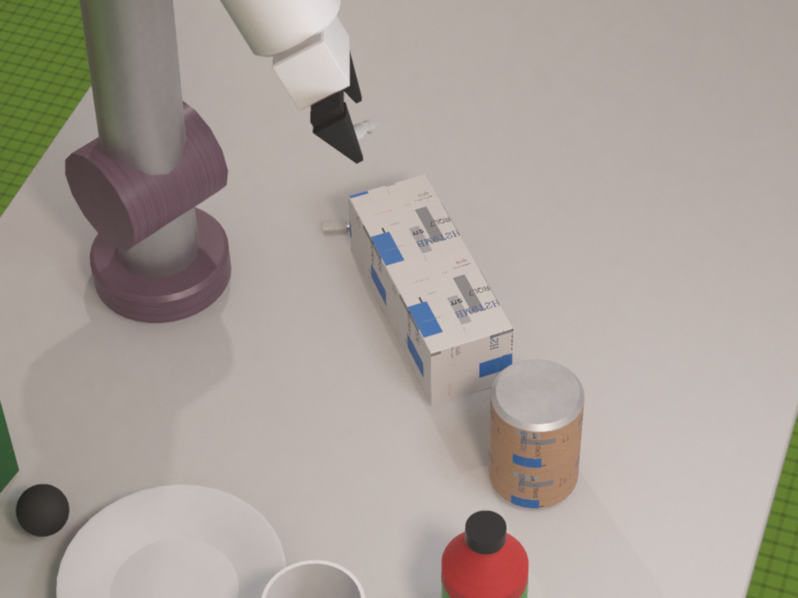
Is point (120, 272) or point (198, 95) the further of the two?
point (198, 95)

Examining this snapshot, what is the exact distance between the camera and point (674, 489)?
1600 millimetres

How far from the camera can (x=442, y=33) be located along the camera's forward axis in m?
1.995

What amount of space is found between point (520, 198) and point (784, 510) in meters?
0.995

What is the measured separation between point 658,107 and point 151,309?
1.806 ft

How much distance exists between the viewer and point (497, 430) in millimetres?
1538

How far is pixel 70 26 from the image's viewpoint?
11.059ft

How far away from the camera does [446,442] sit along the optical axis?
163.8 centimetres

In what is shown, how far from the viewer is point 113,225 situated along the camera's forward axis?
165.9 cm

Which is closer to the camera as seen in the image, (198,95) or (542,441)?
(542,441)

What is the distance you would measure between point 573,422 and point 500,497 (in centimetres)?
11.6

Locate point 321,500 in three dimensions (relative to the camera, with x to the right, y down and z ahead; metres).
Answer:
(-0.064, 0.166, 1.600)

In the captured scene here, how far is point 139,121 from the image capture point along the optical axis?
5.183ft

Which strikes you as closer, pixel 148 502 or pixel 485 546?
pixel 485 546

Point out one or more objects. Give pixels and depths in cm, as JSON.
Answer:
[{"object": "bottle", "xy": [485, 561], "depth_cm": 140.0}, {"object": "can", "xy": [535, 433], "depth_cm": 151.1}]

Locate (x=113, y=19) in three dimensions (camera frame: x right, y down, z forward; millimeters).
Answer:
(-220, -216, 1495)

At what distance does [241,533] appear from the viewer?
61.51 inches

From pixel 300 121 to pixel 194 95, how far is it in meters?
0.115
